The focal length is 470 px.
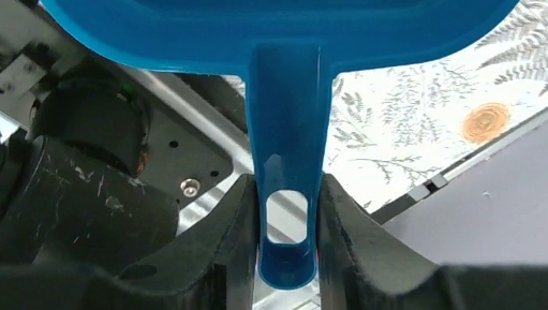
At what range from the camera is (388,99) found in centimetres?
33.4

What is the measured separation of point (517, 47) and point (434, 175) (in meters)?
0.126

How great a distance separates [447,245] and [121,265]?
1.121ft

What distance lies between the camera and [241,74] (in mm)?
108

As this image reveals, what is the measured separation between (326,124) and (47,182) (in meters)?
0.119

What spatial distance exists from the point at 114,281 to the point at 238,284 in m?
0.066

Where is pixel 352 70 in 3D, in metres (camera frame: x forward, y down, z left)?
(0.109, -0.020, -0.019)

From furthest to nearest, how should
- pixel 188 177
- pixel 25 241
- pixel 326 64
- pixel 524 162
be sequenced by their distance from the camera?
pixel 524 162 → pixel 188 177 → pixel 25 241 → pixel 326 64

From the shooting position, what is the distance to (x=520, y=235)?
40.3 centimetres

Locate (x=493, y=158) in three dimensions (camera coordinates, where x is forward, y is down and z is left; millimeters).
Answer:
(416, 3, -201)

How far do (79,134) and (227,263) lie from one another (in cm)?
18.0

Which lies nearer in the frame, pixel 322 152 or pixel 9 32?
pixel 322 152

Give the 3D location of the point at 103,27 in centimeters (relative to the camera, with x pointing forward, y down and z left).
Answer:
(10.9, -3.0, 4.0)

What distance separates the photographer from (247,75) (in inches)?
4.24

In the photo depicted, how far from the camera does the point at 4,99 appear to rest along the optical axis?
0.283 meters

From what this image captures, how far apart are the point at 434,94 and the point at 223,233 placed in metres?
0.282

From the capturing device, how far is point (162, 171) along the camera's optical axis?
33.7 cm

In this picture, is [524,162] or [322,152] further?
[524,162]

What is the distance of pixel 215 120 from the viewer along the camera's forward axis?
326 millimetres

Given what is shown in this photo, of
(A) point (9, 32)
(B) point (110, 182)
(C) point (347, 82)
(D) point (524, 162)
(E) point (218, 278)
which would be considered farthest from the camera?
(D) point (524, 162)

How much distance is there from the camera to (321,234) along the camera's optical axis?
127 mm

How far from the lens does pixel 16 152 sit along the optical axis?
195 millimetres

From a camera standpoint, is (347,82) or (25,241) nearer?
(25,241)
